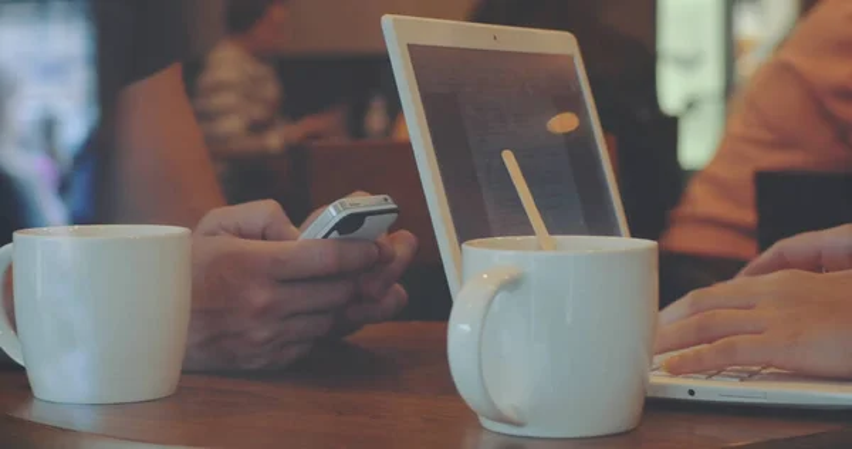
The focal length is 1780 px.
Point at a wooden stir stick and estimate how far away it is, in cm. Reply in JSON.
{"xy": [528, 202], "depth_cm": 103.0}
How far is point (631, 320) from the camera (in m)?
0.969
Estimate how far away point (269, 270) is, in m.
1.174
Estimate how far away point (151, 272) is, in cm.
104.8
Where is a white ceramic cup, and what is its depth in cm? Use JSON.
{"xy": [555, 334], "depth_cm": 95.3}
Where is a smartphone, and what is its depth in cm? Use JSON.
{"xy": [354, 219], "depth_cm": 114.7}
